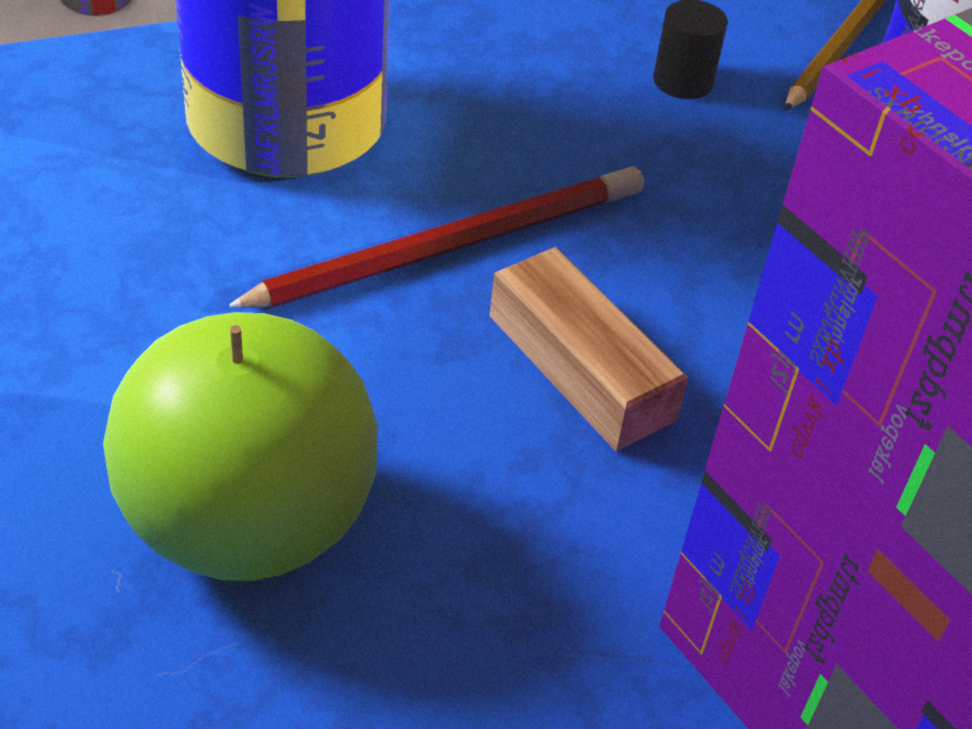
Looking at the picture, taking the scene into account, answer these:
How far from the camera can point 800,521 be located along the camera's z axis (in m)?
0.302

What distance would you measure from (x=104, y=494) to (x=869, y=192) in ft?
0.732

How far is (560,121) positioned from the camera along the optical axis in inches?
20.04

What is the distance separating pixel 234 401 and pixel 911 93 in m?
0.164

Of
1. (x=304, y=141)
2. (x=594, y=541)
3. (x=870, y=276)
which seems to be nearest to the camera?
(x=870, y=276)

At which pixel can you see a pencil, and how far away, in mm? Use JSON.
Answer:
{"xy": [440, 240], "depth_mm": 452}

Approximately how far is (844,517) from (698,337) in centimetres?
15.8

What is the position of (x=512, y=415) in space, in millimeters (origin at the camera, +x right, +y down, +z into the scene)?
(7, 14, 415)

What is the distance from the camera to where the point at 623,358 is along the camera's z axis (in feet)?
1.331

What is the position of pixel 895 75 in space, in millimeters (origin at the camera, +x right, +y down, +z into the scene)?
(68, -48, 245)

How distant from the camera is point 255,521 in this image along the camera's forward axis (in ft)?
1.094

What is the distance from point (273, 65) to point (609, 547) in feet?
0.573

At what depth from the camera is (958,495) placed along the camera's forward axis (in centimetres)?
25.9

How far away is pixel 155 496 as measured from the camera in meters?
0.334

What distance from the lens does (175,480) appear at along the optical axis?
13.02 inches

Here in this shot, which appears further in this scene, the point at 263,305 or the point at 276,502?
the point at 263,305

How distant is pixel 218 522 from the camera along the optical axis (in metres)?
0.333

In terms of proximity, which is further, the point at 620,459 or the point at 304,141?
the point at 304,141
